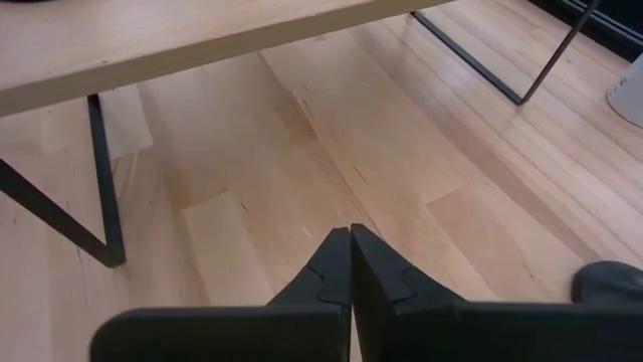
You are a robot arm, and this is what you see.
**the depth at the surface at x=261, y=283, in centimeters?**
23.0 centimeters.

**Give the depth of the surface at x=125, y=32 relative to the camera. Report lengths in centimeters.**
14.7 centimeters.

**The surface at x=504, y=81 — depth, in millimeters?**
359 millimeters.

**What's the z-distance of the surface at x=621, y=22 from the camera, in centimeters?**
39.6 centimeters.

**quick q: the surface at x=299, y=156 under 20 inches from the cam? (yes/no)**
Yes.

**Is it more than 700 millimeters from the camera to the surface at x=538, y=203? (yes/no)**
No.

